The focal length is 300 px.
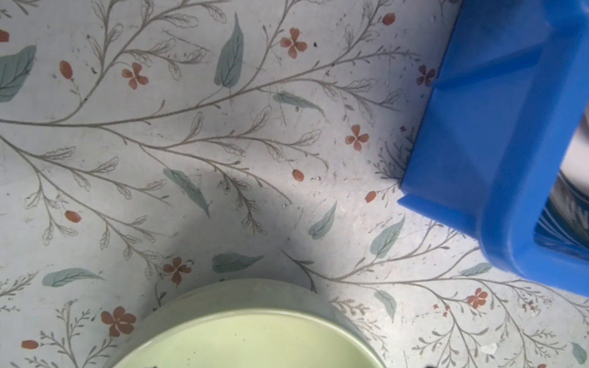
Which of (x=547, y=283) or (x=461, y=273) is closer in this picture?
(x=547, y=283)

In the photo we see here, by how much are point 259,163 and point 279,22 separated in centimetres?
7.3

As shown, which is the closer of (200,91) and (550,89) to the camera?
(550,89)

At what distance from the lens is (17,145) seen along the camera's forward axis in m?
0.16

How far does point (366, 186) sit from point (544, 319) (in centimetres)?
18.4

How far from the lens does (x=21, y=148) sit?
0.518 feet

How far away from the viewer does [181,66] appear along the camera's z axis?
16.9 cm

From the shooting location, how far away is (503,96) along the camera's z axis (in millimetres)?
129

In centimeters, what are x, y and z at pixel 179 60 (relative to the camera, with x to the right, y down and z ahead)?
(-6.2, -6.1, 16.8)

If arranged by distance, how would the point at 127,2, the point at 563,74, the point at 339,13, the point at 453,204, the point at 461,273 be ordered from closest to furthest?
1. the point at 563,74
2. the point at 453,204
3. the point at 127,2
4. the point at 339,13
5. the point at 461,273

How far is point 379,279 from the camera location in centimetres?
20.6

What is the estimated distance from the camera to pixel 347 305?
0.668ft

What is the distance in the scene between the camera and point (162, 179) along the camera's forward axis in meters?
0.17

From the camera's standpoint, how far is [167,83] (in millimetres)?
168

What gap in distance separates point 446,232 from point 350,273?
72 millimetres

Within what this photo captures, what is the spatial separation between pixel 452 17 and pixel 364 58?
59 mm

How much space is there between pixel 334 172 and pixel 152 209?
0.11 meters

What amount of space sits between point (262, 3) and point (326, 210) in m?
0.12

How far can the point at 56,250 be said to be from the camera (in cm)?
16.6

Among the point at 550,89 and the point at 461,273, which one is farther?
the point at 461,273

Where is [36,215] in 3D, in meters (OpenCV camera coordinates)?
(-0.142, 0.016, 0.162)

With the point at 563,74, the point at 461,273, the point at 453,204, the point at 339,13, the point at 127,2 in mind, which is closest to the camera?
the point at 563,74

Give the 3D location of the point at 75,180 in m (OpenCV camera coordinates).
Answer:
(-0.120, -0.001, 0.164)
